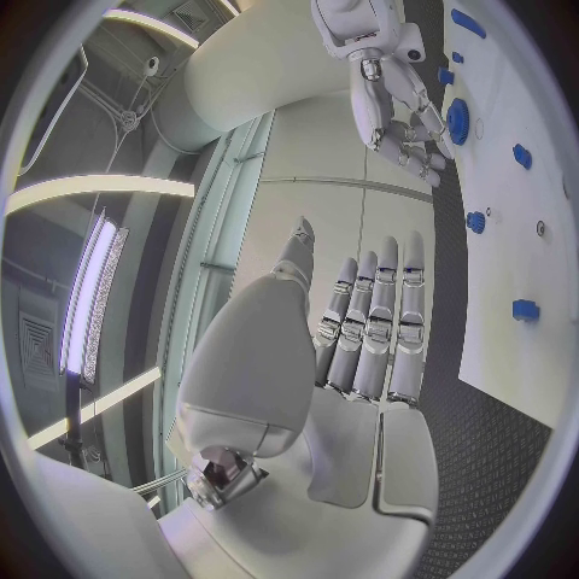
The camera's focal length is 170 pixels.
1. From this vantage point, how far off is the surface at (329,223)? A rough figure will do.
about 105 cm
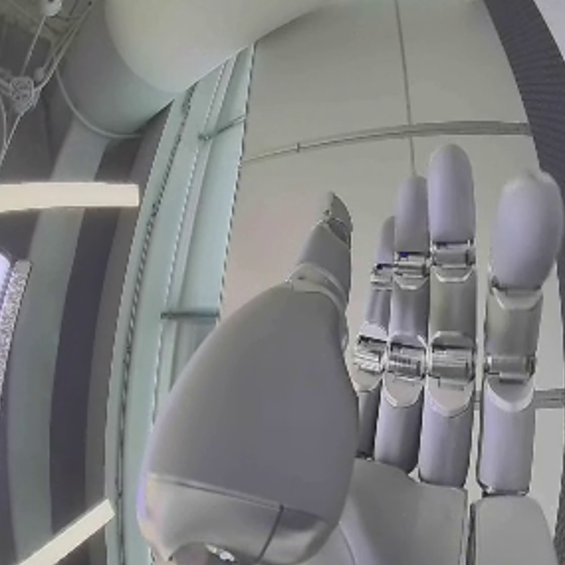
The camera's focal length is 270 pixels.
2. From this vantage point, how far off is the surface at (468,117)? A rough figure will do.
about 90 cm
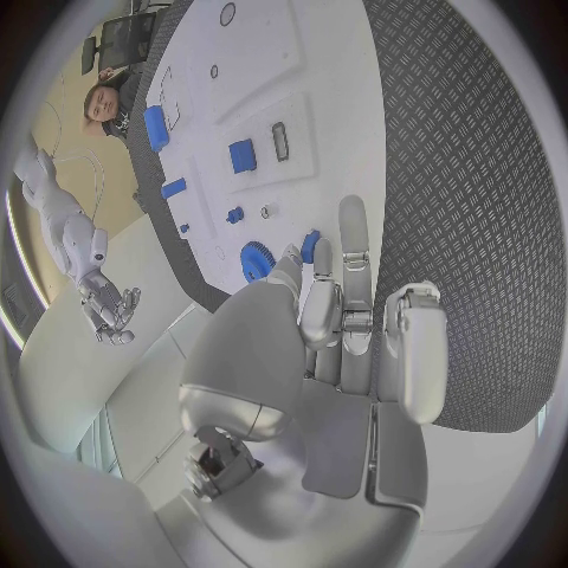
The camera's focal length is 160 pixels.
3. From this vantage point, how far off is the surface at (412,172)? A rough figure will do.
about 8 cm
